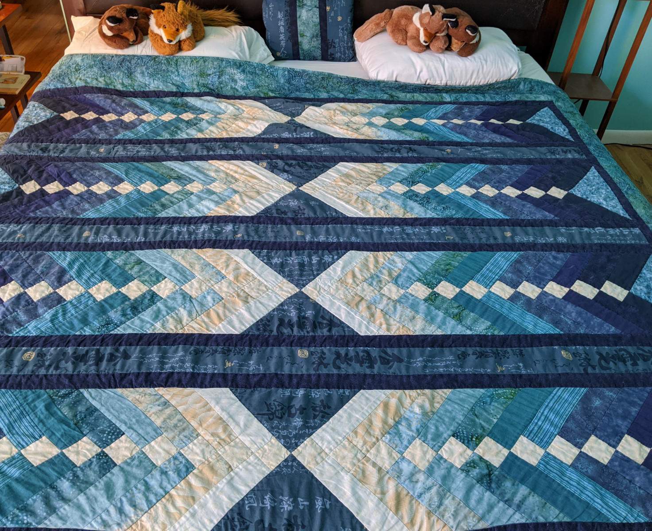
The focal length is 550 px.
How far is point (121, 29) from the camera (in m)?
2.266
